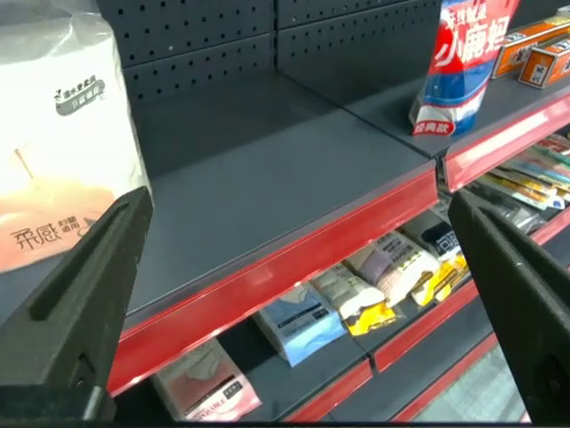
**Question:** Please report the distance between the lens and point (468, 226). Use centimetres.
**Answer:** Around 12.1 centimetres.

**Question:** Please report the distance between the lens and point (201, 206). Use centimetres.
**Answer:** Around 36.4 centimetres.

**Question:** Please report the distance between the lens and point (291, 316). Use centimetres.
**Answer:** Around 70.0 centimetres.

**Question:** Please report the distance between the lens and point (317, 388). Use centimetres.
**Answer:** Around 65.7 centimetres.

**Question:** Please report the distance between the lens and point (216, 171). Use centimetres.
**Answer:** Around 40.3 centimetres.

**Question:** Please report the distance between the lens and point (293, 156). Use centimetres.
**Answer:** Around 42.4 centimetres.

